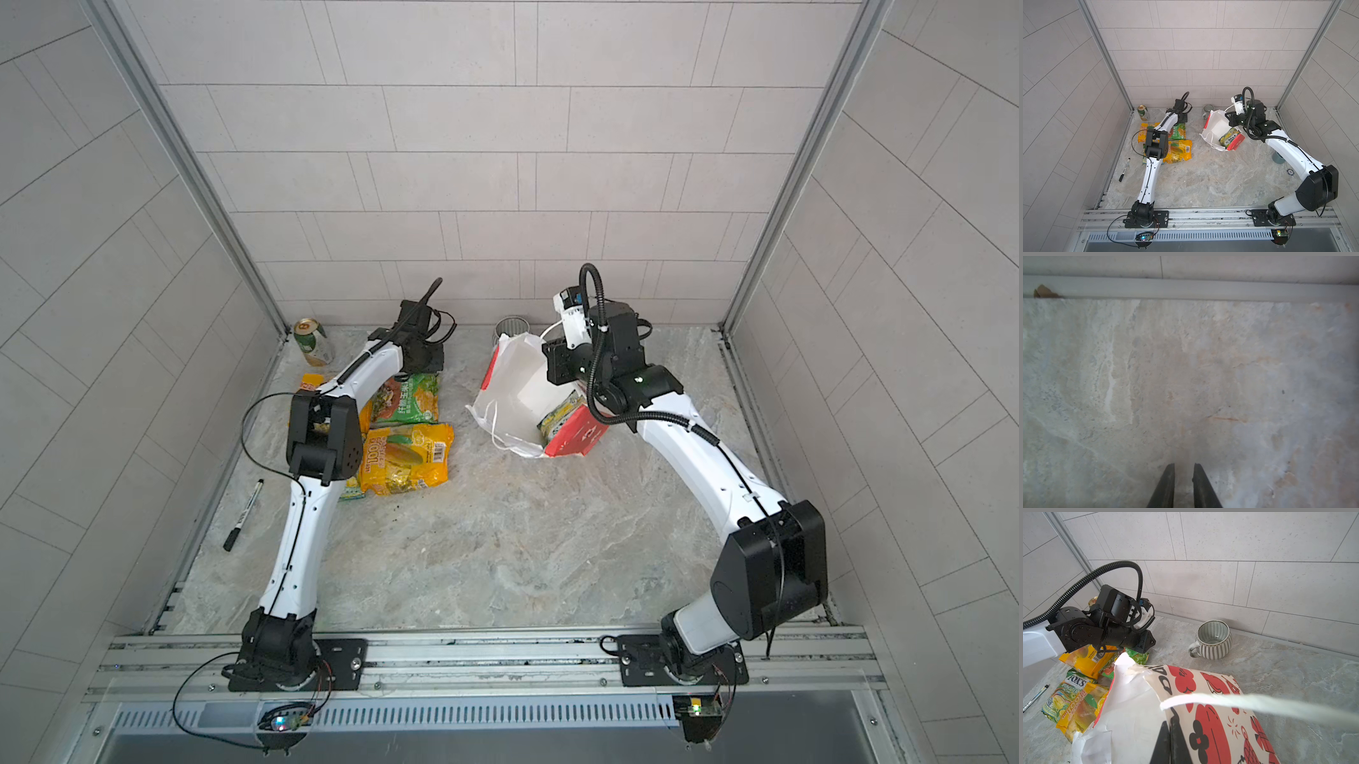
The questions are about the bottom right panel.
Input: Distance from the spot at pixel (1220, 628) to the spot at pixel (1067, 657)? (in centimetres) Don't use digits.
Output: Fifty-one centimetres
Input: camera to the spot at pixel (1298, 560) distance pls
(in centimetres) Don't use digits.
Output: Thirty-three centimetres
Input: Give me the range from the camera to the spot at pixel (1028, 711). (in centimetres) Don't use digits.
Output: Forty centimetres
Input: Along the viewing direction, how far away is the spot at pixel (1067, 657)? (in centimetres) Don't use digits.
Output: Forty-two centimetres
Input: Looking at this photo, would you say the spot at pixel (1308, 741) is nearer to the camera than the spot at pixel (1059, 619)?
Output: Nope
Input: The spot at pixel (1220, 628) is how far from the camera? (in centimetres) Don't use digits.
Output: Forty-three centimetres
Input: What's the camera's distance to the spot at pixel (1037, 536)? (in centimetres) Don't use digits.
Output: Forty-five centimetres
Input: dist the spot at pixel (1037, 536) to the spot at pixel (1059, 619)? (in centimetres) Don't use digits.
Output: Forty-nine centimetres
